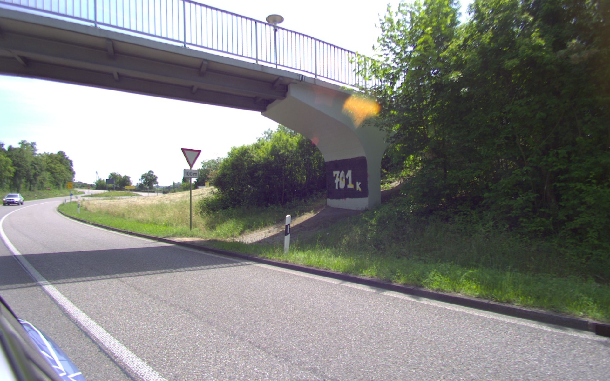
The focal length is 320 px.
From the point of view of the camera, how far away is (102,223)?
54.1 feet

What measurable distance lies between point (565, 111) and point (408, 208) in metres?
4.15

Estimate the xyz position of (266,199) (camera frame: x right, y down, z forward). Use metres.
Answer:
(-1.71, 0.51, 16.08)

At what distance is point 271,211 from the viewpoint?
46.1ft

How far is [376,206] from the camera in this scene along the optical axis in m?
11.4

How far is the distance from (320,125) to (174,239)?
650 cm

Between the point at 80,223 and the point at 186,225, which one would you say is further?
the point at 80,223

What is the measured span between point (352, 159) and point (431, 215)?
3874 millimetres

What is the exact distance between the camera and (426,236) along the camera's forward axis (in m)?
8.05

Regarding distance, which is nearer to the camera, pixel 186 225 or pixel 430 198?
pixel 430 198

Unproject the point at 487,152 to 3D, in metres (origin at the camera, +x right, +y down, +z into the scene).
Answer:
(4.52, -0.87, 7.65)

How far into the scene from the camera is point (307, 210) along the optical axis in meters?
13.9

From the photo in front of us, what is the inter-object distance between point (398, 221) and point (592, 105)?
4.83 metres

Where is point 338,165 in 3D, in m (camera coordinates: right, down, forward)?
(1.58, -0.95, 13.02)

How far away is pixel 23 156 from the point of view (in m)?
72.1

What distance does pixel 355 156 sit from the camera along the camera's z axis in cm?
1188

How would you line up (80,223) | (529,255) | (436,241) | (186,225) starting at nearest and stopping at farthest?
(529,255)
(436,241)
(186,225)
(80,223)

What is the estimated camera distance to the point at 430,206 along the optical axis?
384 inches

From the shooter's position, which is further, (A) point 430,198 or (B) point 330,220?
(B) point 330,220

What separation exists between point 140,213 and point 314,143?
12.8m

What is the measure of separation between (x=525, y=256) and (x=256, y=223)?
30.8 feet

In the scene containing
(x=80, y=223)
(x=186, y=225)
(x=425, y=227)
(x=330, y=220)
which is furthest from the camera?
(x=80, y=223)

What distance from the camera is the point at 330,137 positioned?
1237cm
